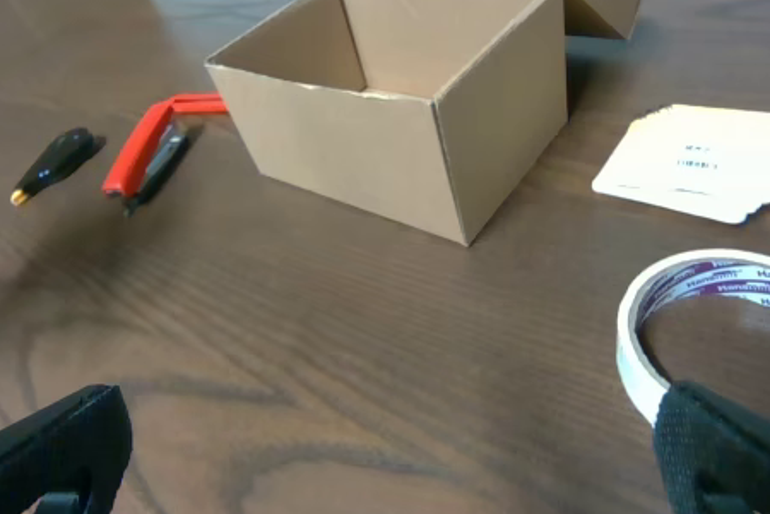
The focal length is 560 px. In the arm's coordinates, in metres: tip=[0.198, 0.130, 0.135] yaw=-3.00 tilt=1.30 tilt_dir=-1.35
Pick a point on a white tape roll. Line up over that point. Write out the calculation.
White tape roll: at (752, 336)
Where the gripper would land: below the picture
Gap right in the picture ≈ 0.125 m
Gap up in the picture ≈ 0.103 m
Picture right, in the arm's axes = (cos(yaw), sin(yaw)) = (cos(-3.00), sin(-3.00)) = (-0.990, -0.141)
Picture up, in the arm's axes = (-sin(yaw), cos(yaw)) = (0.141, -0.990)
Move = gap right × picture right + gap up × picture up = 0.125 × (-0.990, -0.141) + 0.103 × (0.141, -0.990) = (-0.109, -0.120) m
Goal = tip + move = (0.198, 0.130) + (-0.109, -0.120) = (0.089, 0.010) m
Length of the move = √((-0.109)² + (-0.120)²) = 0.162 m
Lined up to begin with (within 0.02 m)? 0.162 ≥ 0.02, so no
